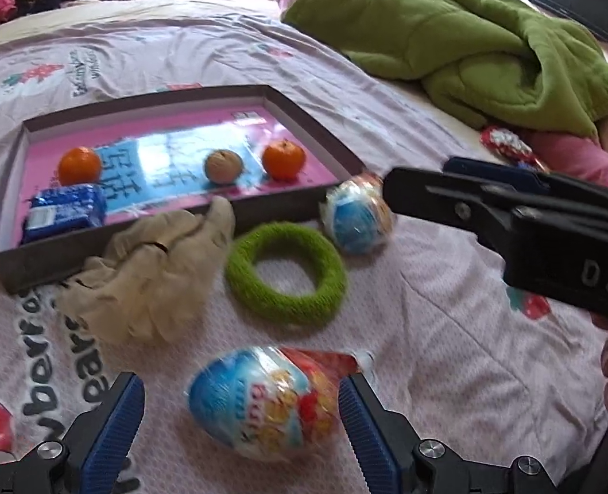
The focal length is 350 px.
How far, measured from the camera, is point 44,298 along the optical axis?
180 mm

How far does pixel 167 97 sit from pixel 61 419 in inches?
14.08

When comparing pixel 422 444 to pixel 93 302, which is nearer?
pixel 422 444

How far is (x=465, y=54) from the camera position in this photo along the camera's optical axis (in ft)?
1.958

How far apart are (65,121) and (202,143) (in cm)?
16.5

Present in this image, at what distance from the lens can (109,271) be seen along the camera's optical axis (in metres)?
0.152

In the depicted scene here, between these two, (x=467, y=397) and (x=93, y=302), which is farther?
(x=467, y=397)

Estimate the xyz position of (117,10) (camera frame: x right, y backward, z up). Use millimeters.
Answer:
(-617, -950, 895)

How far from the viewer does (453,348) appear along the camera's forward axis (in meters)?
0.225

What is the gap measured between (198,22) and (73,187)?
2.394ft

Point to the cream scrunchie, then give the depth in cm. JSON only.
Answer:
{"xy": [150, 277], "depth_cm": 15.3}

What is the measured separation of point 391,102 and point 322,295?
43.8cm

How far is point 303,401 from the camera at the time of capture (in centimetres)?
13.1

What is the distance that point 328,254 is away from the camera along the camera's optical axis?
227mm

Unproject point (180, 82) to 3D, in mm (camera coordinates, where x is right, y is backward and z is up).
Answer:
(-171, -463, 249)

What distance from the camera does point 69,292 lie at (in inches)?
5.66

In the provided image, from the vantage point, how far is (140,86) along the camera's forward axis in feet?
1.424

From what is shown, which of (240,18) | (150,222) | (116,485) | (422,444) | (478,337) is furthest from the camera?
(240,18)
